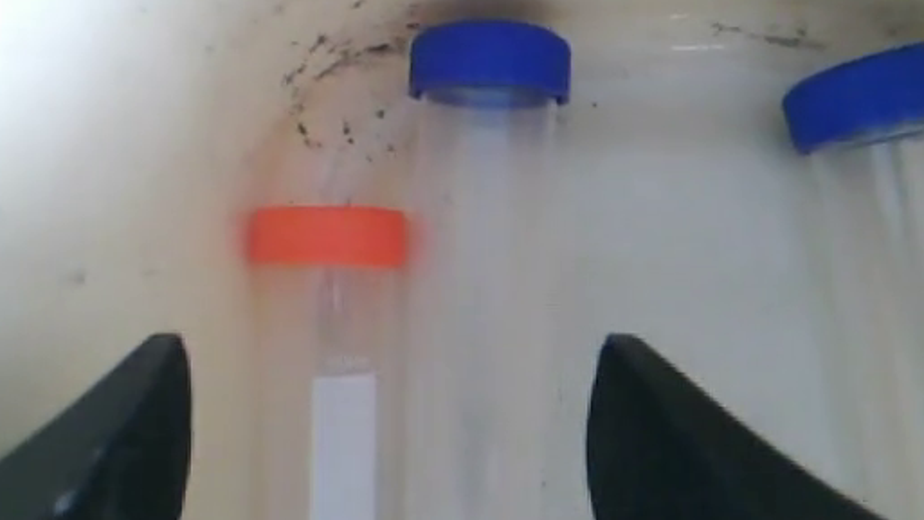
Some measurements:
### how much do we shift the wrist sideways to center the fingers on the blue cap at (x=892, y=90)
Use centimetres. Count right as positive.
9.5

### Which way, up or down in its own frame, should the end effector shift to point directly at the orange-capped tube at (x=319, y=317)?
down

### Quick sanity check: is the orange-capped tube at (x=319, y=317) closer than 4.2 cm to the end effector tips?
No.

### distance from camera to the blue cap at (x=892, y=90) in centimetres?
17.1

